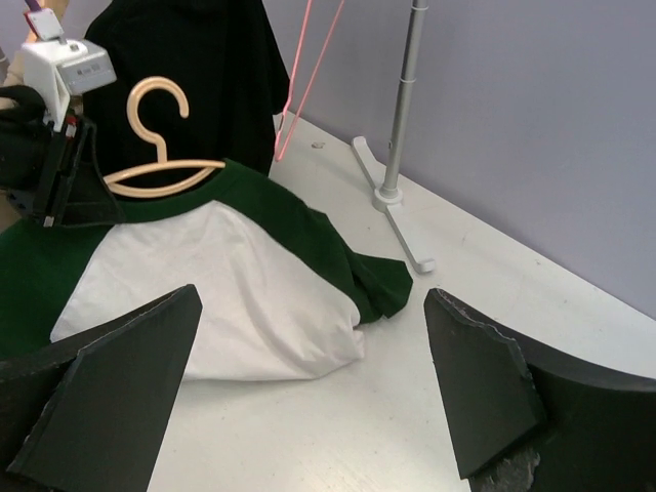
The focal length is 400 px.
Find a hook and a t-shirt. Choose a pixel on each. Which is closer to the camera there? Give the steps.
Hook: pixel (154, 82), depth ≈ 45.5 cm
T-shirt: pixel (285, 291), depth ≈ 54.1 cm
Compare the depths: 45.5 < 54.1
Closer to the camera: hook
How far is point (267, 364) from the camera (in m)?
0.537
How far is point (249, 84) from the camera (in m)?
0.602
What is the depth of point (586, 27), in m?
0.507
